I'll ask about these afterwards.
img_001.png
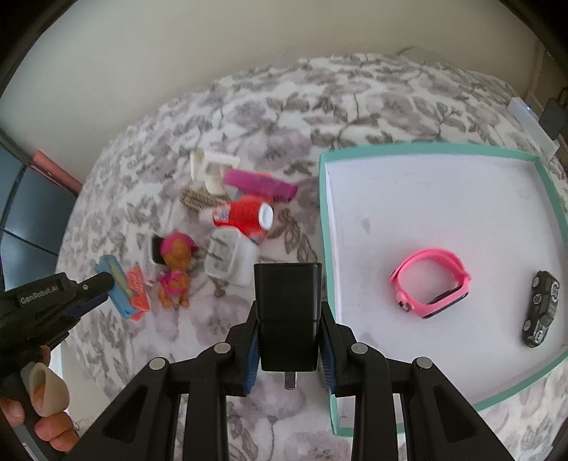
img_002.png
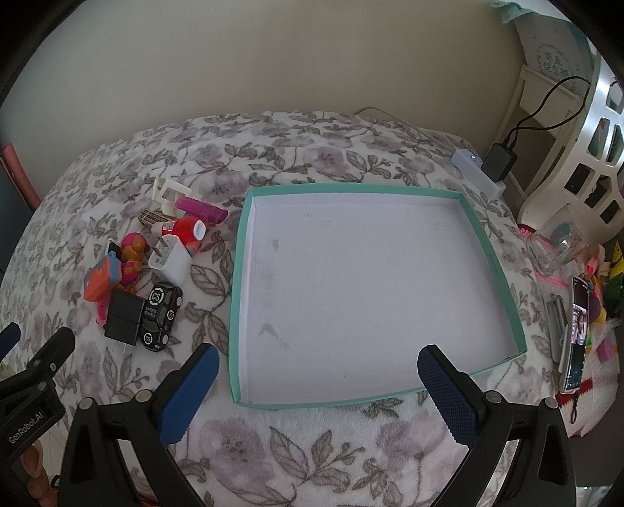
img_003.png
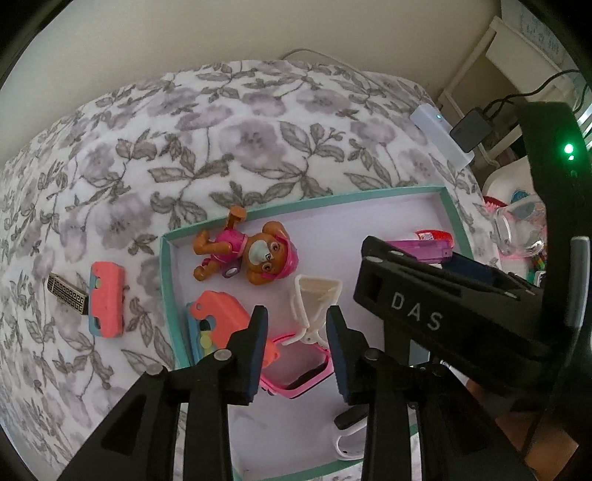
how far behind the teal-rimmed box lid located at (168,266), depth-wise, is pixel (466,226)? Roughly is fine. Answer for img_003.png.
Around 8 centimetres
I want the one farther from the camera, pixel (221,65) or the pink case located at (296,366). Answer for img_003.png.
Pixel (221,65)
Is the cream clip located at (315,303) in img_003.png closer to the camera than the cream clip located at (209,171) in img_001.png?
Yes
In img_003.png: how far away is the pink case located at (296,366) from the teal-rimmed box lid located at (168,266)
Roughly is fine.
Around 13 centimetres
